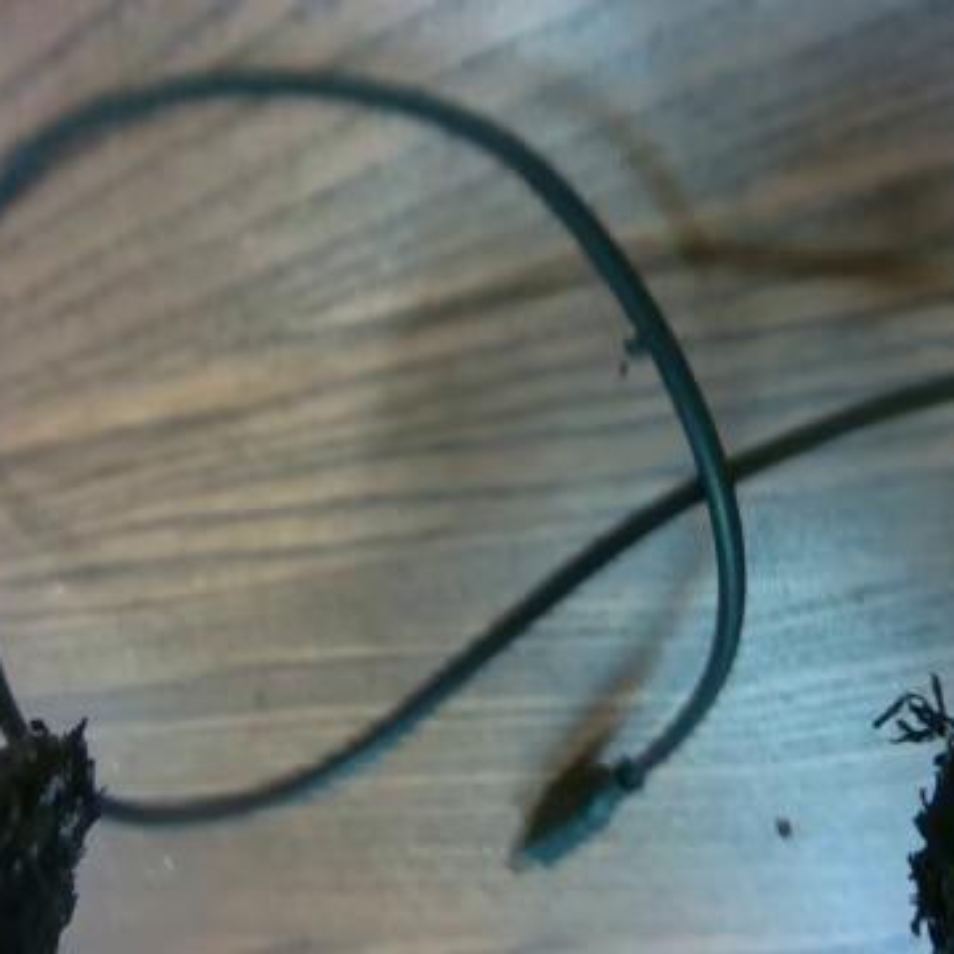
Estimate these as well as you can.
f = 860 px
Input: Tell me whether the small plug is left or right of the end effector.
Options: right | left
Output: right
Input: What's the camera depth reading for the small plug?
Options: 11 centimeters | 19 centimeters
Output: 19 centimeters
